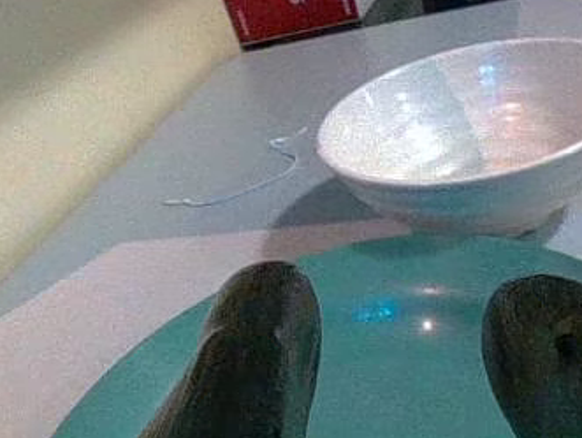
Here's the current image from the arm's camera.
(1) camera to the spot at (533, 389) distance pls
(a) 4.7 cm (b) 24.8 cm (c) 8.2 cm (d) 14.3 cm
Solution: (c) 8.2 cm
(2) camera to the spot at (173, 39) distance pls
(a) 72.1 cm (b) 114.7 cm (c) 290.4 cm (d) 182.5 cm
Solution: (a) 72.1 cm
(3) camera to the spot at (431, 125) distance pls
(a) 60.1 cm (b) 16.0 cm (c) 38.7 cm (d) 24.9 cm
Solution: (c) 38.7 cm
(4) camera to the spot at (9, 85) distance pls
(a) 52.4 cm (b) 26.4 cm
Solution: (a) 52.4 cm
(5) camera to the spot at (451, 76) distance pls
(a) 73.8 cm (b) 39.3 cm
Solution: (b) 39.3 cm
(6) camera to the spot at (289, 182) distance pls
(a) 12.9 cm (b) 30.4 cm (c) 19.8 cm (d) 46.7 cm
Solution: (d) 46.7 cm
